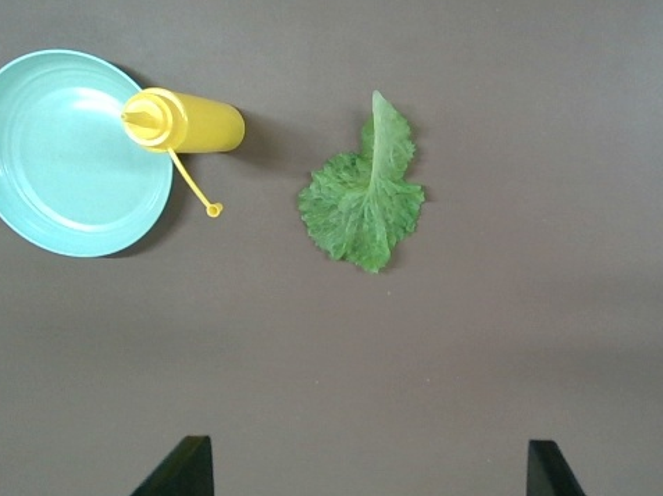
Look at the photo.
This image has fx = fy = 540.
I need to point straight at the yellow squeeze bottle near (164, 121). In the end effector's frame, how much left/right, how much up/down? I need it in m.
The sideways and vertical offset from the gripper's axis to the yellow squeeze bottle near (164, 121) is 0.165 m to the left and 0.131 m up.

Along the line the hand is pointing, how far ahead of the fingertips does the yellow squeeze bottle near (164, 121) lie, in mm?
Looks like 241 mm.

